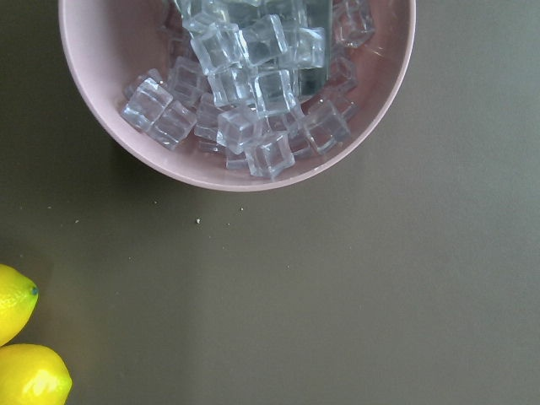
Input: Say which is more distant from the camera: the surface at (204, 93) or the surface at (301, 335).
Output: the surface at (301, 335)
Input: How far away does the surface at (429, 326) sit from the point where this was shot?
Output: approx. 0.339 m
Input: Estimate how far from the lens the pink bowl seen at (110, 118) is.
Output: approx. 0.230 m
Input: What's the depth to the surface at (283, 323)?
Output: approx. 0.334 m
